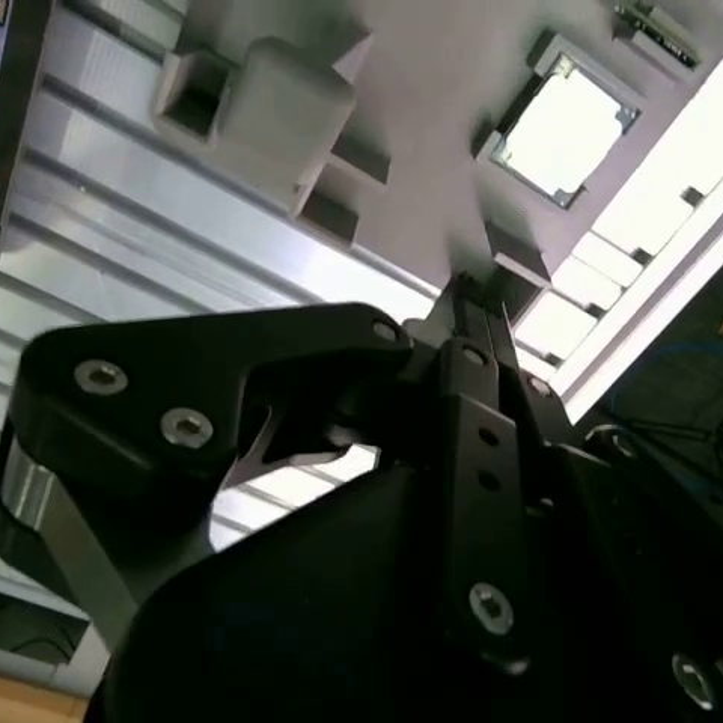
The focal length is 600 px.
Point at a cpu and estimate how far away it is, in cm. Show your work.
Pixel: (562, 134)
Endpoints: (527, 106), (601, 160)
Size in the image = sqrt((601 - 527)**2 + (160 - 106)**2) = 92 px
Real size ~ 4.4 cm
Distance = focal length * real size / size in the image = 600 * 4.4 / 92 = 28.7 cm
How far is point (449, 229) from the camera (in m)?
0.31
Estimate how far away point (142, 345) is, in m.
0.09
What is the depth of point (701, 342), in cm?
130.6
